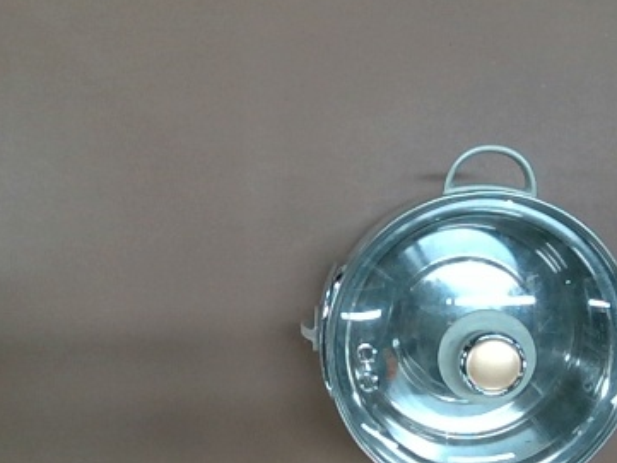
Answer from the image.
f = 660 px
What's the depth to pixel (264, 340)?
About 0.641m.

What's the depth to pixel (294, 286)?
About 0.637m.

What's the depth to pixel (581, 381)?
About 0.516m.

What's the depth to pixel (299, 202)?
About 0.637m.

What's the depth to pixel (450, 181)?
About 0.590m.

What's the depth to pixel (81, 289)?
About 0.660m.

